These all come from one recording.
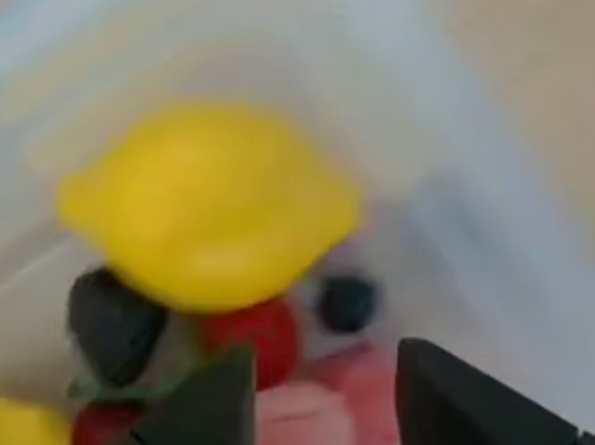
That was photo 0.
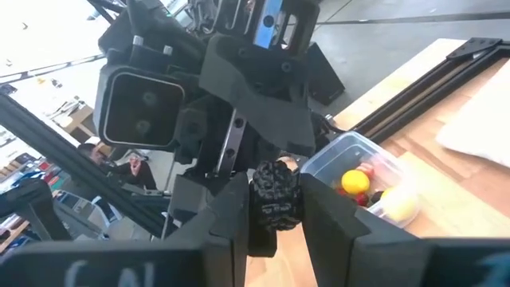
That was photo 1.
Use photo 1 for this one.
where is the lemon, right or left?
right
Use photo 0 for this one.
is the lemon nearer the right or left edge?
left
